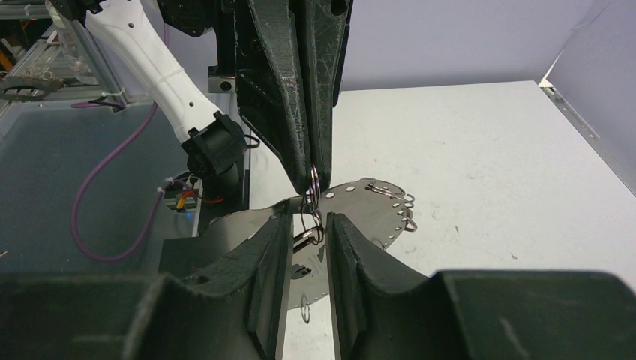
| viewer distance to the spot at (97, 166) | 24.1 inches |
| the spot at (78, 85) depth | 30.6 inches |
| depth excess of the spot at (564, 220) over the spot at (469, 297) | 20.7 inches |
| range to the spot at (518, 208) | 22.6 inches |
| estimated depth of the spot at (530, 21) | 27.8 inches |
